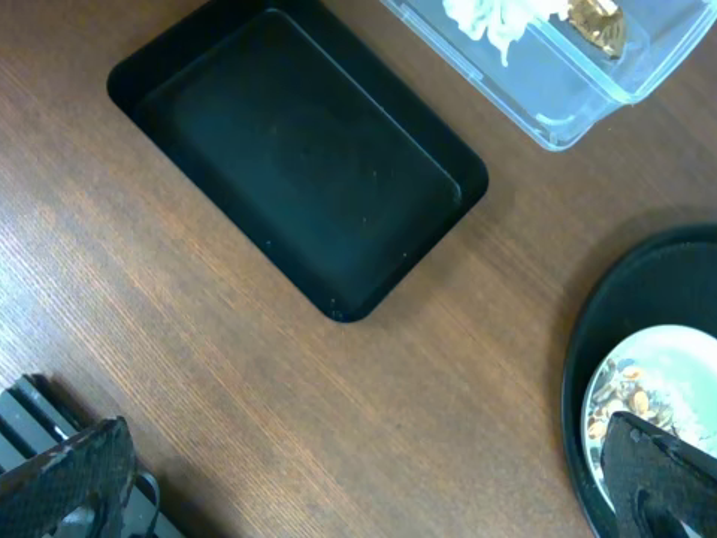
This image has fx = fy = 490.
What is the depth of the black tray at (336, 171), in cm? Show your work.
Actual size ≈ 19.8 cm
Opposite edges: (222, 210), (375, 56)
Apparent size = sqrt((375 - 222)^2 + (210 - 56)^2) = 217 px
Depth = focal length * actual size / apparent size = 490 * 19.8 / 217 = 44.7 cm
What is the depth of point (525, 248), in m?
0.45
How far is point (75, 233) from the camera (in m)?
0.38
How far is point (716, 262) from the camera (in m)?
0.48
